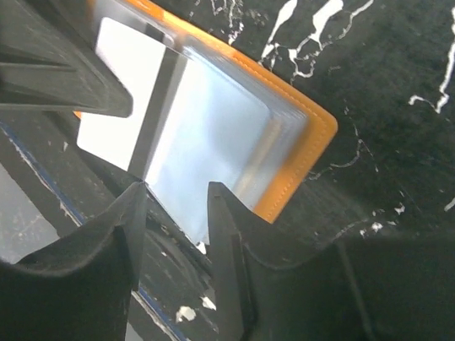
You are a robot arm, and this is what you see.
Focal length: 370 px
Left or right of the gripper: the white card at (x=107, y=137)?
=> Left.
